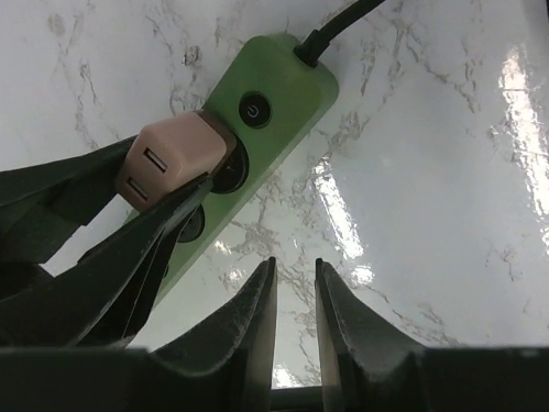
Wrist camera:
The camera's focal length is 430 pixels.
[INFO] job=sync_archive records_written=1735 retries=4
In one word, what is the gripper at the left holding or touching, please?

Plug

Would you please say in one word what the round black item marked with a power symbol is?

Button

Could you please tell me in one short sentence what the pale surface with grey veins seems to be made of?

It seems to be made of marble or a marble-look material.

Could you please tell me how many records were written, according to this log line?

1735 records

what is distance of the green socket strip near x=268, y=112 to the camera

Around 20.4cm.

